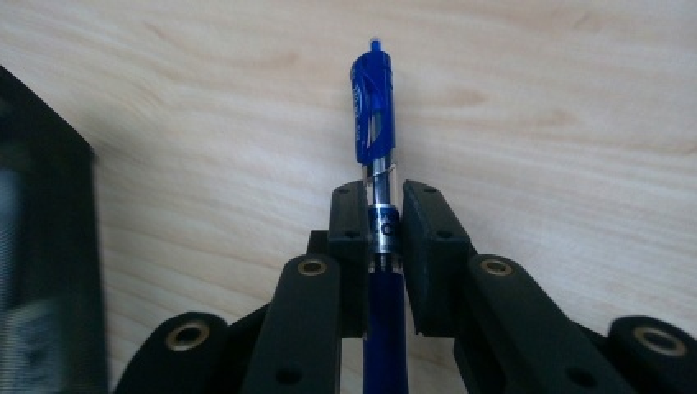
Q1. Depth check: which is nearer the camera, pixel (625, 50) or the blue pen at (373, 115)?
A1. I'd say the blue pen at (373, 115).

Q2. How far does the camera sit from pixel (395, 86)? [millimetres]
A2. Around 165mm.

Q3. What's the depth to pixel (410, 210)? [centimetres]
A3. Somewhere near 9.4cm.

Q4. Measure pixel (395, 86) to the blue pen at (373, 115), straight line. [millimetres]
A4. I'd say 48mm.

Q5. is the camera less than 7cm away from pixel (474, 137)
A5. no

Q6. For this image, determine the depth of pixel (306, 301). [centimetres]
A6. 6.4cm, roughly.

